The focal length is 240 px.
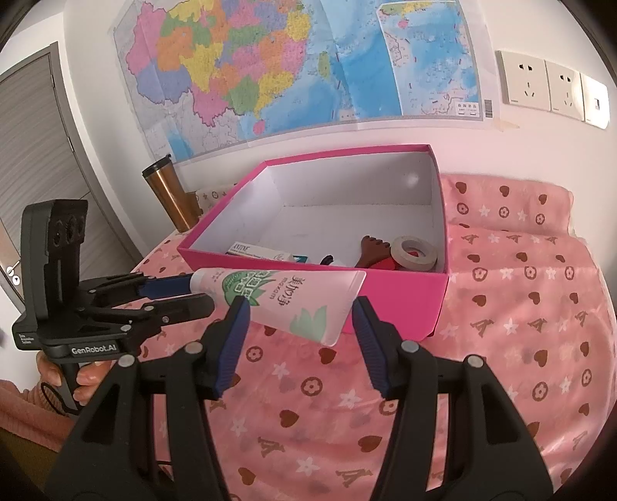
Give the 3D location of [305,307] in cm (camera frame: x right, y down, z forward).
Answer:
(0.3, 3.5, 12.3)

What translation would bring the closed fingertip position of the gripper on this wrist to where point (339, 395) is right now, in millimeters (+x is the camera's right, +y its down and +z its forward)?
(36, 105, 53)

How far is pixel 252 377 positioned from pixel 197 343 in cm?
18.1

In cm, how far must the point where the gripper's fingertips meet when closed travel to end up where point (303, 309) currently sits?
0.6

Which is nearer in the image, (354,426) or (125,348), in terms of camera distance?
(125,348)

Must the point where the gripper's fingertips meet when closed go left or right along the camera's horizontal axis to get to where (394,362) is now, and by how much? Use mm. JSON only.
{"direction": "right", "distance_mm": 32}

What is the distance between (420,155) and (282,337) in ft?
1.01

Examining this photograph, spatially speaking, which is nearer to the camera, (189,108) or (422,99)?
(422,99)

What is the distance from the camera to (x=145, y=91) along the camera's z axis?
49.5cm

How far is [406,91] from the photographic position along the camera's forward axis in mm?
274

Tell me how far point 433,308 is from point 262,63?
45.1cm

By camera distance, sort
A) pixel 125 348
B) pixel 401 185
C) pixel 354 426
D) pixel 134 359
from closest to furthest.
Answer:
1. pixel 134 359
2. pixel 125 348
3. pixel 354 426
4. pixel 401 185

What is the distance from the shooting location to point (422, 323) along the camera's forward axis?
175 mm

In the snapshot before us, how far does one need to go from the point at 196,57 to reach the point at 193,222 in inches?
16.56

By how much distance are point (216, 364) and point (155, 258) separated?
0.53m

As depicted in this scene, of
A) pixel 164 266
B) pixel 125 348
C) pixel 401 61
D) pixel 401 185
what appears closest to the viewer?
pixel 125 348

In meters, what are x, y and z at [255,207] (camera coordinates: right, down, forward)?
(-0.076, -0.060, 0.408)

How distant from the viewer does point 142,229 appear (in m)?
1.21

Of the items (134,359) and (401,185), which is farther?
(401,185)

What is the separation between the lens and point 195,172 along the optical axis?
61.8cm

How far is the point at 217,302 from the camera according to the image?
16.9 centimetres

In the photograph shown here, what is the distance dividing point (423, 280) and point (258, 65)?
432 millimetres

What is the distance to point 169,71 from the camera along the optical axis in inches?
16.55

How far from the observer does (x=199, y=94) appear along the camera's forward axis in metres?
0.44

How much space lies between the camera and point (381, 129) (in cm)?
33.4

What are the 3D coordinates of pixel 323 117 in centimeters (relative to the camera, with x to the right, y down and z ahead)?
(4.2, -21.4, 36.6)

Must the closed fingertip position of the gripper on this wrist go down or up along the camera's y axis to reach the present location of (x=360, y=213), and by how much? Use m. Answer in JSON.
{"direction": "up", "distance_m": 0.084}
